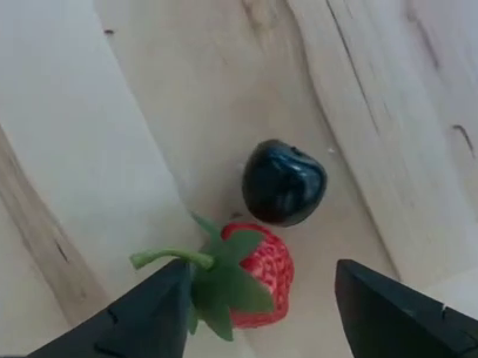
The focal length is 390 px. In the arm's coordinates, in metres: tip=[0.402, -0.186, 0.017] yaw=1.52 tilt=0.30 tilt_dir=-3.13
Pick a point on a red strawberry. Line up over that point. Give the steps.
Red strawberry: pixel (256, 272)
Where the gripper would land: (273, 275)
Error right in the image ~ -0.004 m
Error up in the image ~ 0.001 m
Image right, in the arm's axes = (cos(yaw), sin(yaw)) = (cos(1.52), sin(1.52)) = (0.051, 0.999)
Image up, in the arm's axes = (-sin(yaw), cos(yaw)) = (-0.999, 0.051)
Move = error right * image right + error up * image up = -0.004 * (0.051, 0.999) + 0.001 * (-0.999, 0.051) = (-0.001, -0.004) m
Target = tip + move = (0.402, -0.186) + (-0.001, -0.004) = (0.401, -0.190) m
Length of the move = sqrt((-0.001)**2 + (-0.004)**2) = 0.004 m
Lined up to begin with (within 0.02 m)? 0.004 < 0.02, so yes
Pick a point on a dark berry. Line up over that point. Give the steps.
Dark berry: pixel (284, 182)
Where the gripper would land: (273, 275)
Error right in the image ~ 0.004 m
Error up in the image ~ 0.027 m
Image right, in the arm's axes = (cos(yaw), sin(yaw)) = (cos(1.52), sin(1.52)) = (0.051, 0.999)
Image up, in the arm's axes = (-sin(yaw), cos(yaw)) = (-0.999, 0.051)
Move = error right * image right + error up * image up = 0.004 * (0.051, 0.999) + 0.027 * (-0.999, 0.051) = (-0.027, 0.005) m
Target = tip + move = (0.402, -0.186) + (-0.027, 0.005) = (0.375, -0.181) m
Length of the move = sqrt((-0.027)**2 + 0.005**2) = 0.027 m
Lined up to begin with (within 0.02 m)? 0.027 >= 0.02, so no
